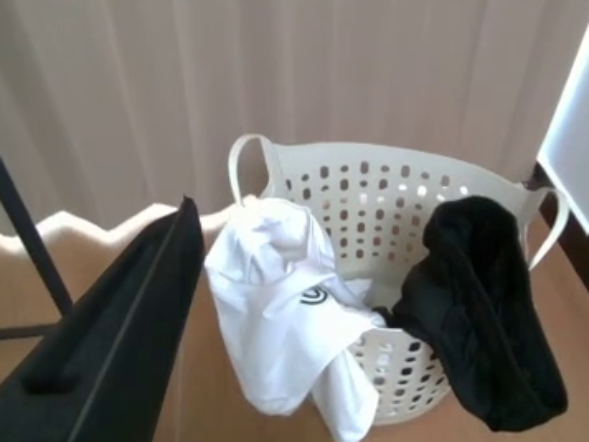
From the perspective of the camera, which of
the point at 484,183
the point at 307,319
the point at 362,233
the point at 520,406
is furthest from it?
the point at 362,233

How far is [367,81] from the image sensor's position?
1.05 meters

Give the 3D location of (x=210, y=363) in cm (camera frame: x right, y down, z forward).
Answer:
(-14.4, 25.3, 95.8)

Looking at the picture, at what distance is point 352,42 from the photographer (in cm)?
99.3

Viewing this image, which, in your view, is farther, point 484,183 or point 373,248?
point 373,248

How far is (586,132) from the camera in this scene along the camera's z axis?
1.05 m

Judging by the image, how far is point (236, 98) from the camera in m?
1.07

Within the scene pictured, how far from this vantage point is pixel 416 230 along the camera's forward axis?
0.97 m

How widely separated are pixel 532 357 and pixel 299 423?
0.46 meters

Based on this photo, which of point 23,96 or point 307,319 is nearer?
point 307,319

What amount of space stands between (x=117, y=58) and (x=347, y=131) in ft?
1.48

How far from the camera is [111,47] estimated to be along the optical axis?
3.305 feet

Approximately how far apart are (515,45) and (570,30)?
0.361 ft

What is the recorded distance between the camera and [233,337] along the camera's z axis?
2.280ft

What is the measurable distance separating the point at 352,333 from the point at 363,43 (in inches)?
23.82

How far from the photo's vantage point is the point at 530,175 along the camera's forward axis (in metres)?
1.26

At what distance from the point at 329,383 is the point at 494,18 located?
73.7 centimetres

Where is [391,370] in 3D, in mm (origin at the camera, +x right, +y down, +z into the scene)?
(128, 195, 680)

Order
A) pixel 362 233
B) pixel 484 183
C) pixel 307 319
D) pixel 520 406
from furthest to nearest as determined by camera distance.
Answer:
pixel 362 233, pixel 484 183, pixel 307 319, pixel 520 406

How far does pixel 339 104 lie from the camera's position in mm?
1079

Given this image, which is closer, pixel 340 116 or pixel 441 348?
pixel 441 348

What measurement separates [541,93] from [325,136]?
1.541 ft

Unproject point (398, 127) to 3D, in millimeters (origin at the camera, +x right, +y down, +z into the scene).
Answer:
(224, -196, 1133)
